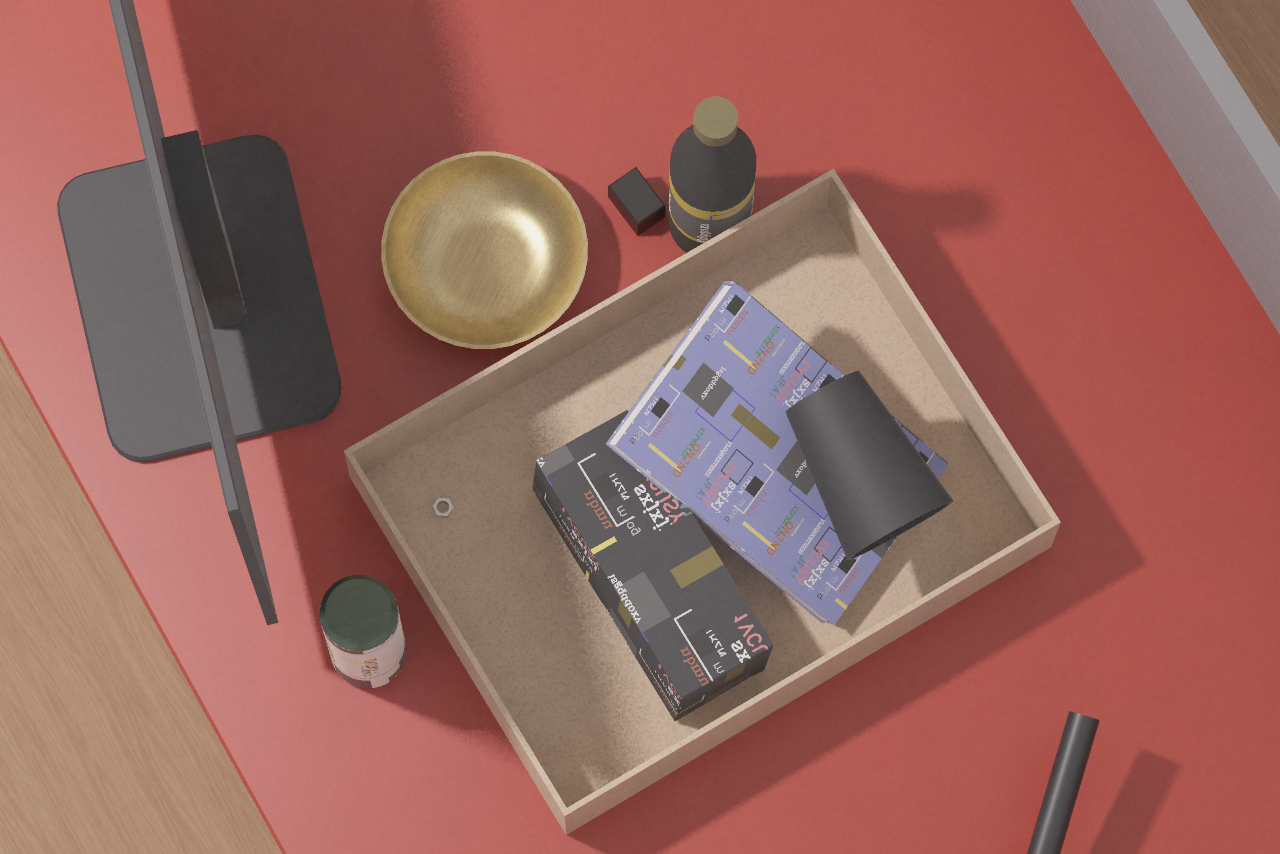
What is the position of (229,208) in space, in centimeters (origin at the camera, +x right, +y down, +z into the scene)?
(-29.5, -15.7, 331.9)

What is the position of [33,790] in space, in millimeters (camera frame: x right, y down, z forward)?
(-515, 309, 3920)

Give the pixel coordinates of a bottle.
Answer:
(710, 175)

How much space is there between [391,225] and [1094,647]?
0.582 meters

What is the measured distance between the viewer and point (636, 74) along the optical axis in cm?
335.7

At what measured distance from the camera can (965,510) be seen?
3.271 meters

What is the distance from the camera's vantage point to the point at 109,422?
3.278 metres

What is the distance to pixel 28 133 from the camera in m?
3.344

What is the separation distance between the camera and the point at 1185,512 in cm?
327.4

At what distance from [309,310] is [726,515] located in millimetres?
345

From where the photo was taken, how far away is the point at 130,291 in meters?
3.303

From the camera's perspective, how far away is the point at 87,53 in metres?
3.360

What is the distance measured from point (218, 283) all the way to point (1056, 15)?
0.653 metres

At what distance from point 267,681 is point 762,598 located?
0.353 m

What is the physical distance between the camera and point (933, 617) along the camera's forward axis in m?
3.254

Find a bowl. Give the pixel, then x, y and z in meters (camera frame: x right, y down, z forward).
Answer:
(484, 250), at (-0.112, -0.127, 3.318)
